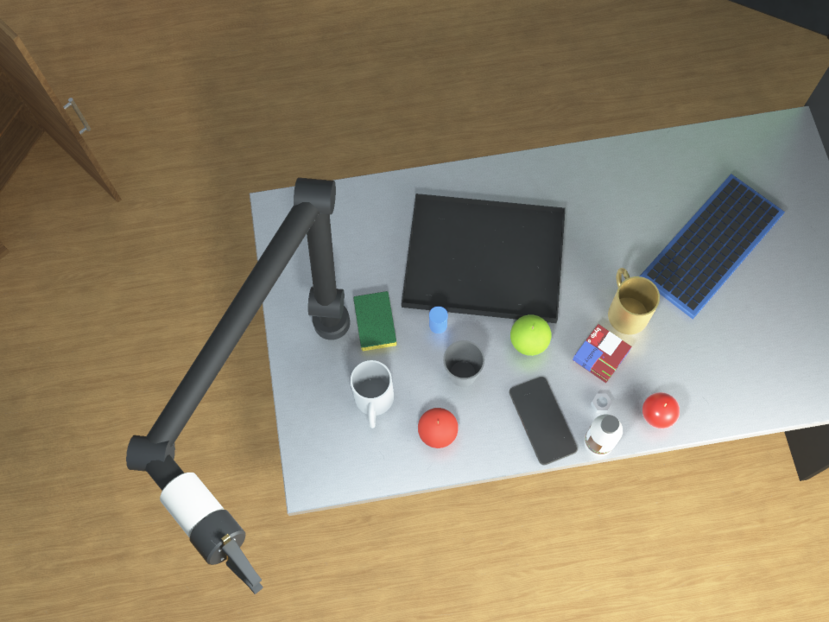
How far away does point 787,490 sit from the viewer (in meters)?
2.392

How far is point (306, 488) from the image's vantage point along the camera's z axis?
69.69 inches

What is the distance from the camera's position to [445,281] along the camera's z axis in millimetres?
1910

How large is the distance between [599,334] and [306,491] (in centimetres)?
61.5

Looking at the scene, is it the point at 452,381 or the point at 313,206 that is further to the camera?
the point at 452,381

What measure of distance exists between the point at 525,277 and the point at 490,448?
0.347 m

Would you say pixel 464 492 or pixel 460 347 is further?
pixel 464 492

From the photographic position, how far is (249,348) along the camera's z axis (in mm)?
2552

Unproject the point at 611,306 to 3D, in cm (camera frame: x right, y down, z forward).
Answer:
(37.1, -0.9, 184.1)

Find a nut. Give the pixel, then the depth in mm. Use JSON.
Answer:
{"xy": [601, 409], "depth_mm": 1796}

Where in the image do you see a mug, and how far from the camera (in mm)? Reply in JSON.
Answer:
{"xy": [634, 301], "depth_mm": 1887}

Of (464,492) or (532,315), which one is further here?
(464,492)

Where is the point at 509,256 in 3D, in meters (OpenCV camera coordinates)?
(0.188, -0.108, 1.927)

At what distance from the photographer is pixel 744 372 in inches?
72.22

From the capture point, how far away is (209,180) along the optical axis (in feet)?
8.976

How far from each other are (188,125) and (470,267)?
1.243 metres

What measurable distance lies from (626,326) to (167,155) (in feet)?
4.970

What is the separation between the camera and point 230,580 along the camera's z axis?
7.671ft

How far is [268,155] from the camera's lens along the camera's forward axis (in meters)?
2.761
